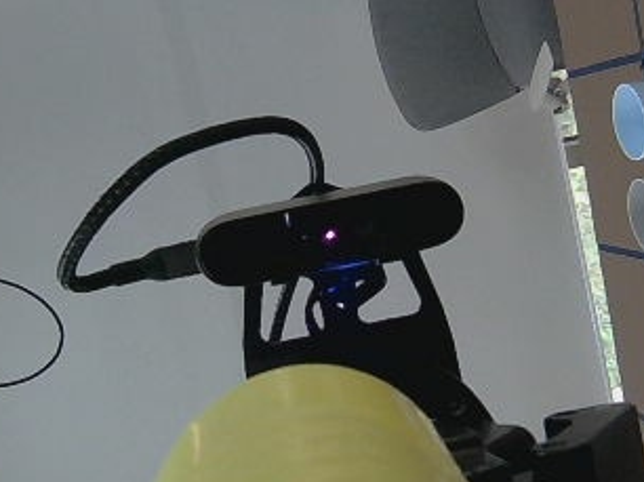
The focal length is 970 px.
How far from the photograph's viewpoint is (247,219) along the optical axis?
0.314 metres

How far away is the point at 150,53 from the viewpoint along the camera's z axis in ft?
8.143

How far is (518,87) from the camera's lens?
229.4 centimetres

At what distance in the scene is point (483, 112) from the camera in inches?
98.63

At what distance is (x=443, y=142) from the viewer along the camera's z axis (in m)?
2.527

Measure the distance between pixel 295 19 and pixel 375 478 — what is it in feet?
7.911

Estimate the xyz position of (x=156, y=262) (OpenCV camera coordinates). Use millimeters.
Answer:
(-61, 8, 358)

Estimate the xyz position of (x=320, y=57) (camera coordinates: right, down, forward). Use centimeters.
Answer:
(-0.3, -46.3, 249.7)

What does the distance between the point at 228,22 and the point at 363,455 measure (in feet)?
7.903

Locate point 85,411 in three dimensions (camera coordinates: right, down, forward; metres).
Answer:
(-0.639, 0.460, 2.603)

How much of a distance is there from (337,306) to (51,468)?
8.188 feet

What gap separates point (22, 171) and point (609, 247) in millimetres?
1652

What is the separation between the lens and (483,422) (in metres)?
0.291

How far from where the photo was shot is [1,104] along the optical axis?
2.483 metres

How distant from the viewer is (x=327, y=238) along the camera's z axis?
1.022ft

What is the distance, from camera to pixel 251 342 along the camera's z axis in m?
0.340

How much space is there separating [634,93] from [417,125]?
1.423 metres
